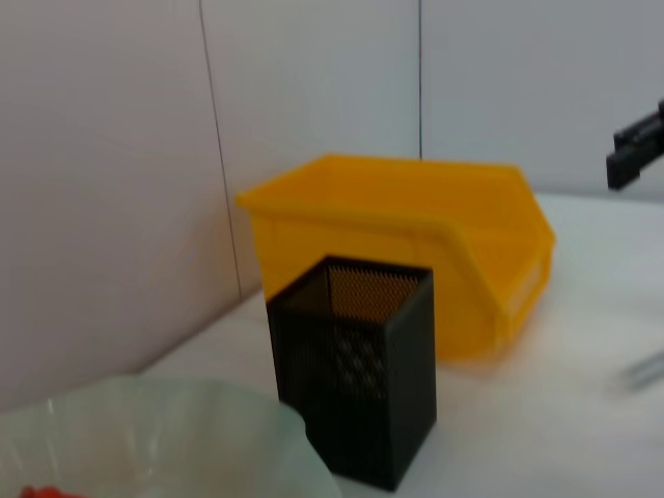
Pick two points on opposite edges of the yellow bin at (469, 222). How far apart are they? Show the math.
Actual span: about 23.7 cm
Edge pixels: (255, 248), (550, 267)
Span in pixels = sqrt((550 - 255)^2 + (267 - 248)^2) = 296 px
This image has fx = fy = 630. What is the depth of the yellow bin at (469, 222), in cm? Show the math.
Depth = focal length * actual span / span in pixels = 630 * 23.7 / 296 = 50.4 cm
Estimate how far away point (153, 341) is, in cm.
50.6
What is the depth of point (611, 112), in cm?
75.4
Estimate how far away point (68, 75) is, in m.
0.410
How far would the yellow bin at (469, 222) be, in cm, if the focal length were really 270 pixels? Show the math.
Depth = focal length * actual span / span in pixels = 270 * 23.7 / 296 = 21.6 cm
